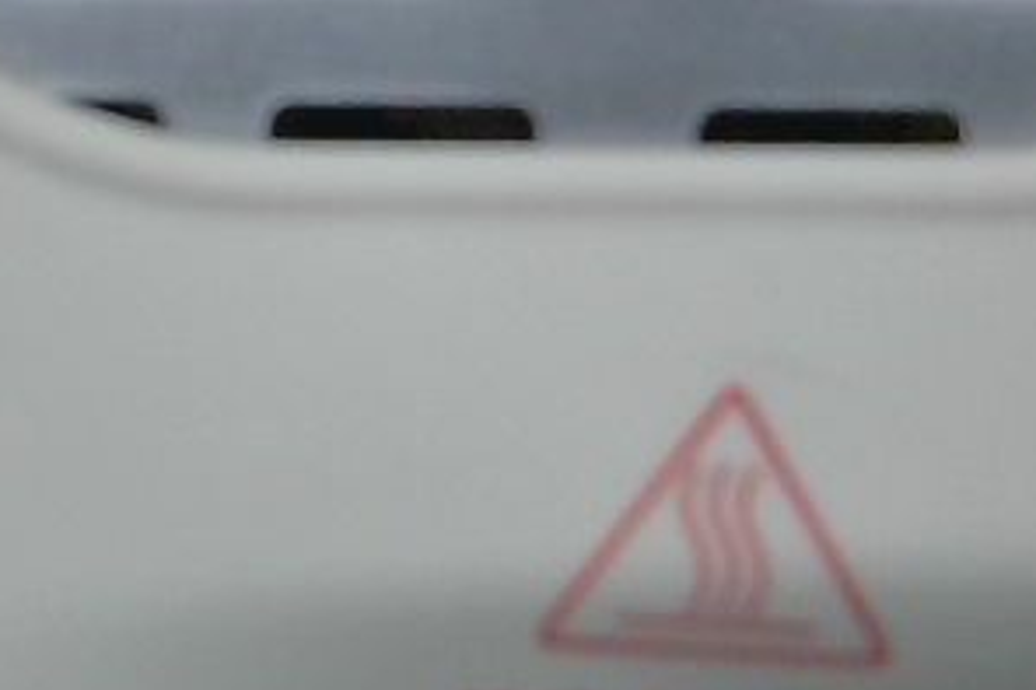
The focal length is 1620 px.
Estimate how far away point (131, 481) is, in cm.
8.2
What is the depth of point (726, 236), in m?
0.082
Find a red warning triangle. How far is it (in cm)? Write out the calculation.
Pixel: (722, 562)
Edges: (714, 657), (731, 391)
Apparent span = √((731 - 714)² + (657 - 391)²) = 267 px
Real span ≈ 1.4 cm
Distance = focal length × real span / apparent span = 1620 × 1.4 / 267 = 8.5 cm
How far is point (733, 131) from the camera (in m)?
0.085
